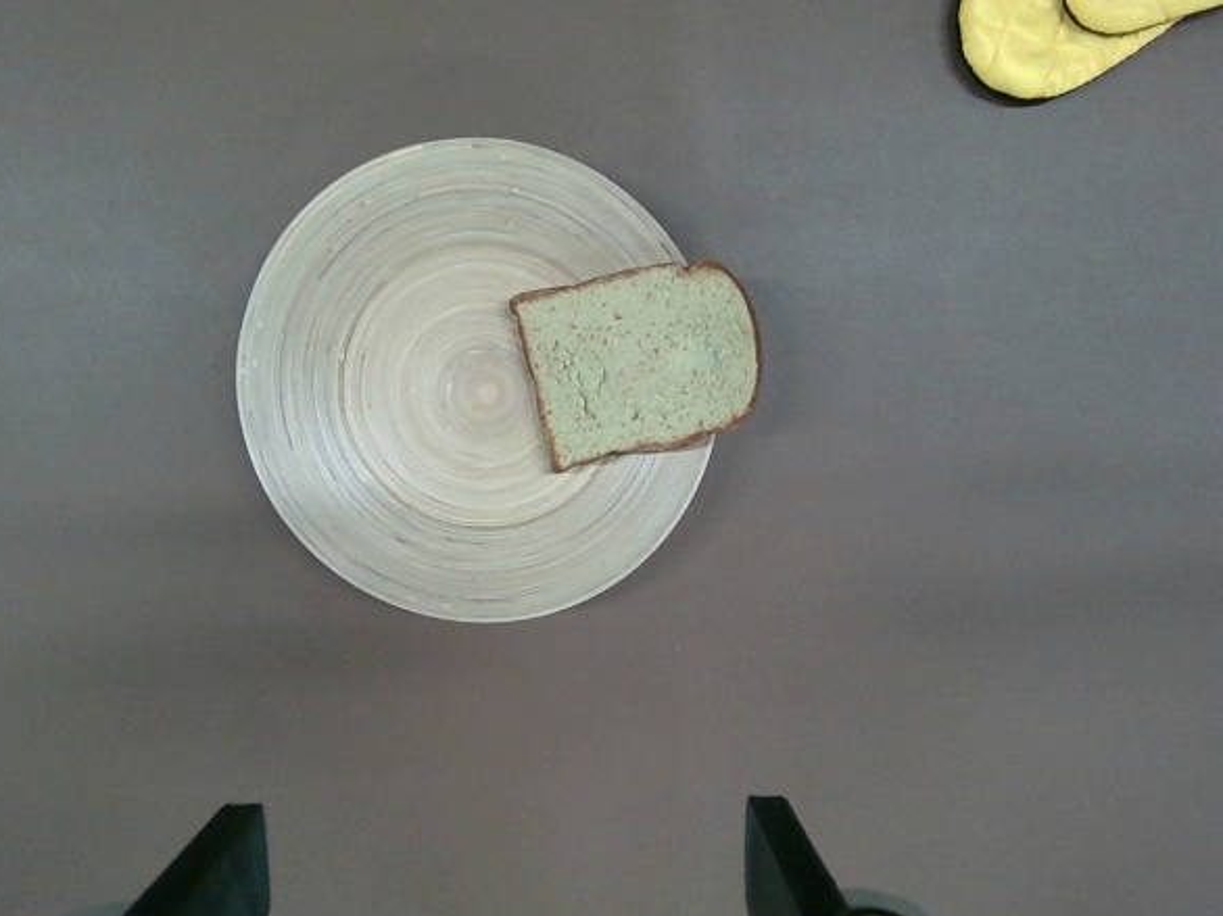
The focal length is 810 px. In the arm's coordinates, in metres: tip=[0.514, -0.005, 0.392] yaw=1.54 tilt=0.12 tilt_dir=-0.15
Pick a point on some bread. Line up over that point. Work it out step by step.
Bread: at (641, 355)
Going straight down, the gripper lands at: (554, 483)
Error right in the image ≈ 0.056 m
Error up in the image ≈ 0.085 m
Image right, in the arm's axes = (cos(yaw), sin(yaw)) = (cos(1.54), sin(1.54)) = (0.031, 1.000)
Image up, in the arm's axes = (-sin(yaw), cos(yaw)) = (-1.000, 0.031)
Move = error right × image right + error up × image up = 0.056 × (0.031, 1.000) + 0.085 × (-1.000, 0.031) = (-0.083, 0.059) m
Goal = tip + move = (0.514, -0.005) + (-0.083, 0.059) = (0.431, 0.054) m
Length of the move = √((-0.083)² + 0.059²) = 0.102 m
Lined up to begin with (within 0.02 m)? 0.102 ≥ 0.02, so no
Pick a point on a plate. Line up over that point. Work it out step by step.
Plate: at (391, 426)
Going straight down, the gripper lands at: (554, 483)
Error right in the image ≈ -0.107 m
Error up in the image ≈ 0.041 m
Image right, in the arm's axes = (cos(yaw), sin(yaw)) = (cos(1.54), sin(1.54)) = (0.031, 1.000)
Image up, in the arm's axes = (-sin(yaw), cos(yaw)) = (-1.000, 0.031)
Move = error right × image right + error up × image up = -0.107 × (0.031, 1.000) + 0.041 × (-1.000, 0.031) = (-0.044, -0.106) m
Goal = tip + move = (0.514, -0.005) + (-0.044, -0.106) = (0.470, -0.111) m
Length of the move = √((-0.044)² + (-0.106)²) = 0.115 m
Lined up to begin with (within 0.02 m)? 0.115 ≥ 0.02, so no
